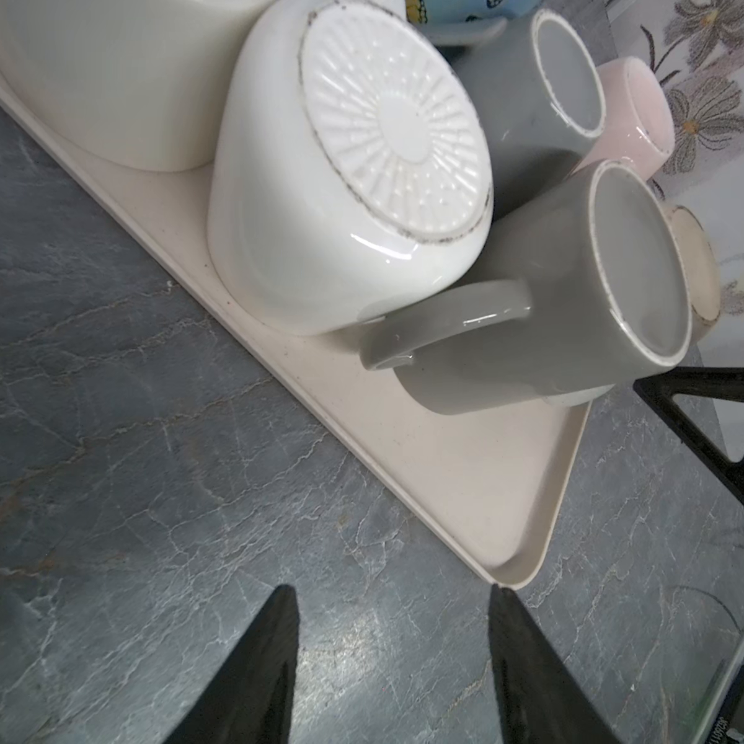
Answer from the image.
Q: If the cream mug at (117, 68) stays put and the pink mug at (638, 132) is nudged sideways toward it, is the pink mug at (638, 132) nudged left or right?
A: left
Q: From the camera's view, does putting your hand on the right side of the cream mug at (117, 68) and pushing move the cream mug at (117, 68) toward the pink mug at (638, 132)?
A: no
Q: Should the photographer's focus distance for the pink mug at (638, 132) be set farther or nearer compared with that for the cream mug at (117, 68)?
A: farther
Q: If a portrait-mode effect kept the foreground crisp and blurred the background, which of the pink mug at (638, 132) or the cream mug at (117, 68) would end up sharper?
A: the cream mug
